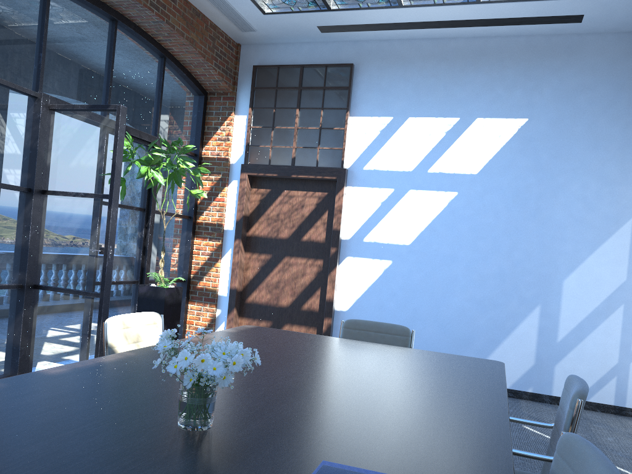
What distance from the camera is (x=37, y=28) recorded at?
184 inches

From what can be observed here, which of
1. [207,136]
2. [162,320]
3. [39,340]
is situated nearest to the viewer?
[162,320]

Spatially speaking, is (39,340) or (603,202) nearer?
(39,340)

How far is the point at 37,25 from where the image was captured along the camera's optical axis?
4675 millimetres

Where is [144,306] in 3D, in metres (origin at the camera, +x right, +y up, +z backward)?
(-1.79, -0.50, -5.69)

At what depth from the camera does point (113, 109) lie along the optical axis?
4.57m

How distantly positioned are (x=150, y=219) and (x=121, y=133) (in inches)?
73.1

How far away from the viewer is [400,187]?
6.46 meters

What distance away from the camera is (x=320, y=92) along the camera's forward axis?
6743 millimetres

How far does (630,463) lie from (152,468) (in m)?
4.14

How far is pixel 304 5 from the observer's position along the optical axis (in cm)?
586

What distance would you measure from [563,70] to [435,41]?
4.76ft

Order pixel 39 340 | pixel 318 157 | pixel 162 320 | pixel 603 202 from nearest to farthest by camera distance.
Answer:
pixel 162 320 < pixel 39 340 < pixel 603 202 < pixel 318 157

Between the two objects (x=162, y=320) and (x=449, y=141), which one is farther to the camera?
(x=449, y=141)

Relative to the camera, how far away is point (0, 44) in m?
4.36

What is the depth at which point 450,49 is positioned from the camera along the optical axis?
631 centimetres

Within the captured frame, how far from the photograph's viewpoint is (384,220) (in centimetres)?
651

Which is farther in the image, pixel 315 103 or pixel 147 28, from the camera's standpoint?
pixel 315 103

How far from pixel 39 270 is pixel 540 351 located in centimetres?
509

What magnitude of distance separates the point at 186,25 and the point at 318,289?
11.1 ft

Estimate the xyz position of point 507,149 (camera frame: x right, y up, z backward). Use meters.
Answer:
(2.13, 1.22, -6.09)

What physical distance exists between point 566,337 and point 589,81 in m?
2.75

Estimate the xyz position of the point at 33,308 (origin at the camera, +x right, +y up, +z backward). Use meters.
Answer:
(-2.49, -0.44, -4.81)
